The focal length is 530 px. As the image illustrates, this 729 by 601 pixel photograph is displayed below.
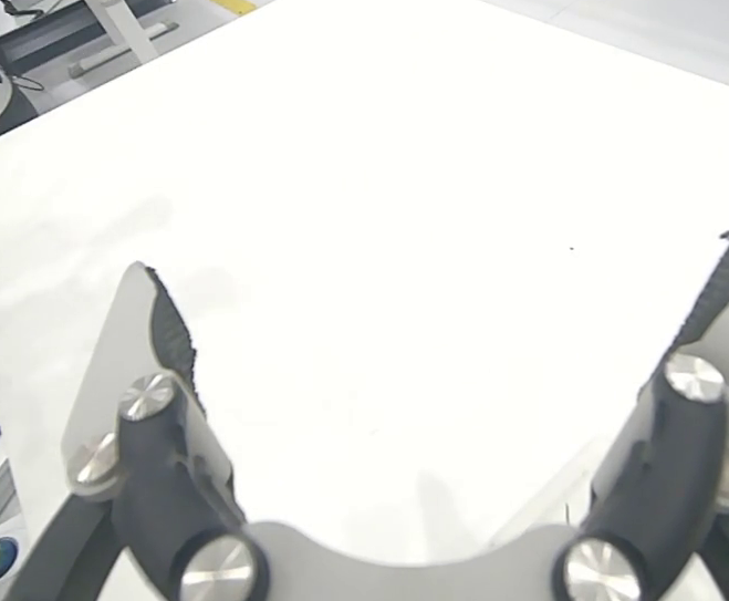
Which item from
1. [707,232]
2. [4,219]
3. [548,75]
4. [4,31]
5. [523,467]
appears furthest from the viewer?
[4,31]

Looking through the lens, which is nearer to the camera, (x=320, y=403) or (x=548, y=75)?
(x=320, y=403)

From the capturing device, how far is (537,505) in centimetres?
25.9

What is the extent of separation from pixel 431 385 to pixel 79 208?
14.91 inches

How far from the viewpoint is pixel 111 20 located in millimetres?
1462

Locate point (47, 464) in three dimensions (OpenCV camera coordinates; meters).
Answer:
(-0.192, 0.098, 0.348)

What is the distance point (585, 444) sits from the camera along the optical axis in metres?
0.267

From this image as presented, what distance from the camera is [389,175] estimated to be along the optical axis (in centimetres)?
41.2

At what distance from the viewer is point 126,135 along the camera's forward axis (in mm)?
537

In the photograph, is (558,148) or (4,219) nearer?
(558,148)

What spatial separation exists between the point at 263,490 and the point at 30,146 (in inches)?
19.16

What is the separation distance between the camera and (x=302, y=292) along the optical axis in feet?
1.217

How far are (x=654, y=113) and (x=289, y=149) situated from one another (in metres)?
0.320

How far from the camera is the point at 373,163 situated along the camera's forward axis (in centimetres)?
42.4

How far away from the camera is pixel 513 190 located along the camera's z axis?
0.368m

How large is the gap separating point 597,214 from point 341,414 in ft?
0.733

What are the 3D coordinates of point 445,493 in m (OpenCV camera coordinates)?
(0.047, 0.100, 0.275)

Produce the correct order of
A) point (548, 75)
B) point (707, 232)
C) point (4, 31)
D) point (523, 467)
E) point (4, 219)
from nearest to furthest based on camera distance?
1. point (523, 467)
2. point (707, 232)
3. point (548, 75)
4. point (4, 219)
5. point (4, 31)

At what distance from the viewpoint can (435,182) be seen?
39.5 centimetres

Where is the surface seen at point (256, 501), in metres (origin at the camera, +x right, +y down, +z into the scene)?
(-0.055, 0.109, 0.300)

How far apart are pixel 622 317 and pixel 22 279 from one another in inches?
18.48

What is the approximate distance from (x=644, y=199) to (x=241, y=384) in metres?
0.306
